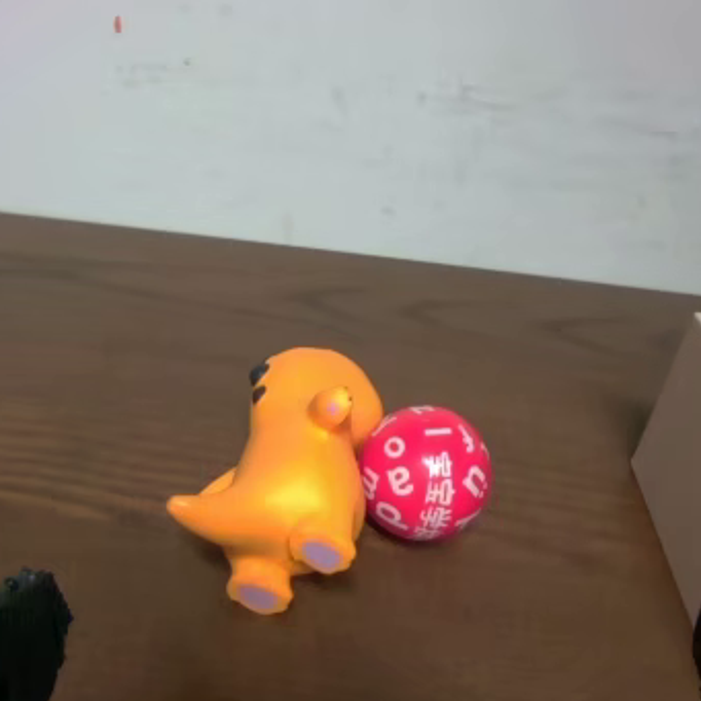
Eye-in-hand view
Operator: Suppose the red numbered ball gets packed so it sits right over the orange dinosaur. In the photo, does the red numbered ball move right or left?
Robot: Left.
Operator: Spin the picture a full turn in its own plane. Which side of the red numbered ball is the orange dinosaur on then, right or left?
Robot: Left.
